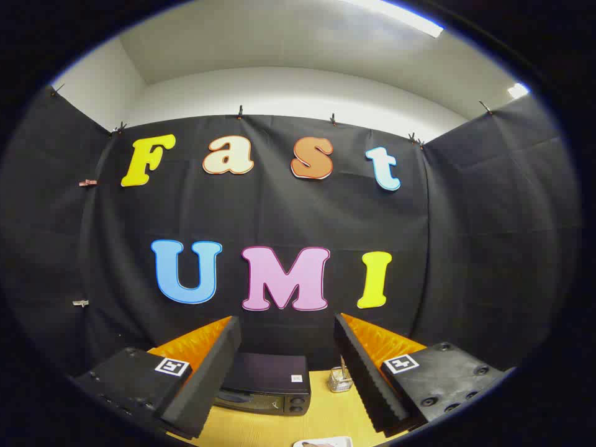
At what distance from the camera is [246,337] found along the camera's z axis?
2.288 ft

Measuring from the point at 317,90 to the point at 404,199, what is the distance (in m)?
1.024

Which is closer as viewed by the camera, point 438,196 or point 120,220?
point 120,220

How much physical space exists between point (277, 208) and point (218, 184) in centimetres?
28.5

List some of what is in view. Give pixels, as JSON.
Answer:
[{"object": "toaster oven", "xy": [265, 390]}, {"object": "small wire basket", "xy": [341, 380]}, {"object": "plate", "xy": [324, 442]}]

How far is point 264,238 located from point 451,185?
1.130 metres

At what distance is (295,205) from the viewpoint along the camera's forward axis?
834mm

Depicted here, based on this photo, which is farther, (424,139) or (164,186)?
(424,139)

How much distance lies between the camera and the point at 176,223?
740mm

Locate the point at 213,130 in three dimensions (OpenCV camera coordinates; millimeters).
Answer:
(-421, -550, 847)

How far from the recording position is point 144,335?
23.62 inches

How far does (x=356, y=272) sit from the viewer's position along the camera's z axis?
2.697 ft

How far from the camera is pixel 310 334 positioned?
73.7 centimetres

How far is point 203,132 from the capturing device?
83.2 cm

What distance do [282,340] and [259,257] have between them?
432mm

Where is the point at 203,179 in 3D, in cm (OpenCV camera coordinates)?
(-41.6, -22.8, 79.5)

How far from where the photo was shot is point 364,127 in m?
1.039
